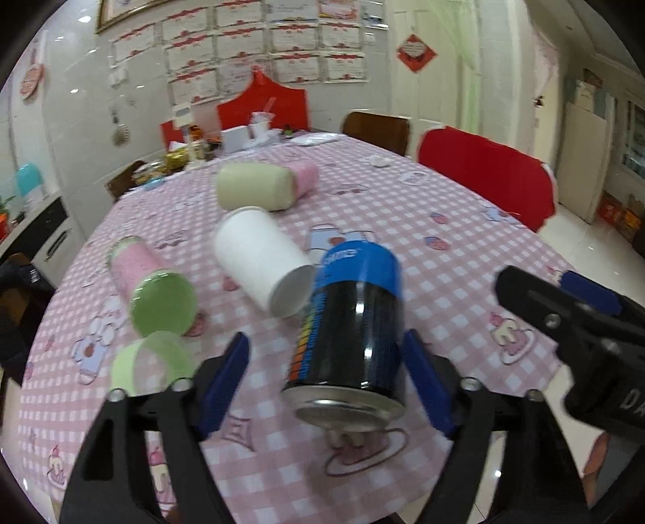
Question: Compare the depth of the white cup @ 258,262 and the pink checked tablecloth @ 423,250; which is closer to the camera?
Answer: white cup

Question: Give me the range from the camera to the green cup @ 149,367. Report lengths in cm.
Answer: 11.7

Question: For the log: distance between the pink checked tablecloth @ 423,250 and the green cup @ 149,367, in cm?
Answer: 27.5

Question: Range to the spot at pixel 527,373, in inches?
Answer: 5.3

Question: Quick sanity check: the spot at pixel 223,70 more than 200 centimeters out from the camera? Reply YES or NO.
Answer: NO.

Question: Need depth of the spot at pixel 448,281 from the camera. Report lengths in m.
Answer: 0.223

